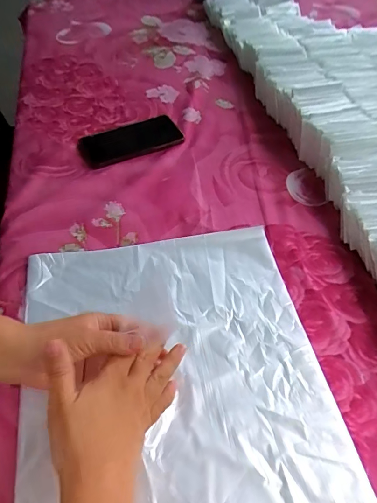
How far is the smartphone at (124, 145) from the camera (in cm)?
60.3
